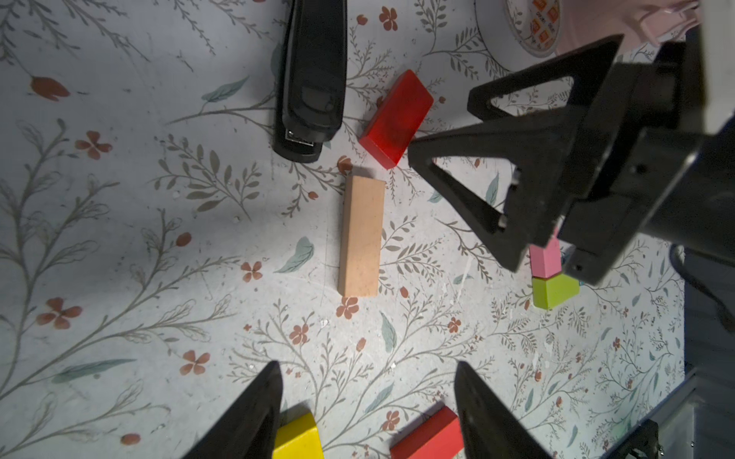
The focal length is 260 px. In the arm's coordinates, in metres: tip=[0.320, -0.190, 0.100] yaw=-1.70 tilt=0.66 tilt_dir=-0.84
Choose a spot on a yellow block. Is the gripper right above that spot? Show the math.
Yellow block: pixel (555, 289)
Where the gripper would land: (310, 312)
Gap right in the picture: about 0.252 m
Gap up in the picture: about -0.008 m (measured parallel to the ground, though from here the point appears above the landing spot)
Picture right, in the arm's axes = (cos(yaw), sin(yaw)) = (cos(-1.70), sin(-1.70)) = (-0.129, -0.992)
Picture up, in the arm's axes = (-sin(yaw), cos(yaw)) = (0.992, -0.129)
Move = gap right * picture right + gap up * picture up = 0.252 * (-0.129, -0.992) + (-0.008) * (0.992, -0.129) = (-0.040, -0.249) m
Goal = tip + move = (0.320, -0.190) + (-0.040, -0.249) = (0.280, -0.439) m
Length of the move = sqrt((-0.040)^2 + (-0.249)^2) = 0.252 m
Lined up (within 0.02 m)? 0.252 >= 0.02, so no
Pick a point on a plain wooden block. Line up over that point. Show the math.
Plain wooden block: pixel (361, 220)
Where the gripper would land: (310, 312)
Gap right in the picture: about 0.030 m
Gap up in the picture: about 0.055 m
Picture right, in the arm's axes = (cos(yaw), sin(yaw)) = (cos(-1.70), sin(-1.70)) = (-0.129, -0.992)
Picture up, in the arm's axes = (-sin(yaw), cos(yaw)) = (0.992, -0.129)
Move = gap right * picture right + gap up * picture up = 0.030 * (-0.129, -0.992) + 0.055 * (0.992, -0.129) = (0.051, -0.037) m
Goal = tip + move = (0.320, -0.190) + (0.051, -0.037) = (0.371, -0.227) m
Length of the move = sqrt(0.051^2 + (-0.037)^2) = 0.063 m
Lined up to begin with (within 0.02 m)? 0.063 >= 0.02, so no
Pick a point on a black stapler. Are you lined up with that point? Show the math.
Black stapler: pixel (310, 102)
Where the gripper would land: (310, 312)
Gap right in the picture: about -0.012 m
Gap up in the picture: about 0.106 m
Picture right, in the arm's axes = (cos(yaw), sin(yaw)) = (cos(-1.70), sin(-1.70)) = (-0.129, -0.992)
Picture up, in the arm's axes = (-sin(yaw), cos(yaw)) = (0.992, -0.129)
Move = gap right * picture right + gap up * picture up = -0.012 * (-0.129, -0.992) + 0.106 * (0.992, -0.129) = (0.107, -0.002) m
Goal = tip + move = (0.320, -0.190) + (0.107, -0.002) = (0.427, -0.192) m
Length of the move = sqrt(0.107^2 + (-0.002)^2) = 0.107 m
Lined up (within 0.02 m)? 0.107 >= 0.02, so no
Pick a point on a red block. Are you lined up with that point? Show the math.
Red block: pixel (399, 117)
Where the gripper would land: (310, 312)
Gap right in the picture: about 0.058 m
Gap up in the picture: about 0.123 m
Picture right, in the arm's axes = (cos(yaw), sin(yaw)) = (cos(-1.70), sin(-1.70)) = (-0.129, -0.992)
Picture up, in the arm's axes = (-sin(yaw), cos(yaw)) = (0.992, -0.129)
Move = gap right * picture right + gap up * picture up = 0.058 * (-0.129, -0.992) + 0.123 * (0.992, -0.129) = (0.115, -0.073) m
Goal = tip + move = (0.320, -0.190) + (0.115, -0.073) = (0.435, -0.263) m
Length of the move = sqrt(0.115^2 + (-0.073)^2) = 0.136 m
Lined up (within 0.02 m)? 0.136 >= 0.02, so no
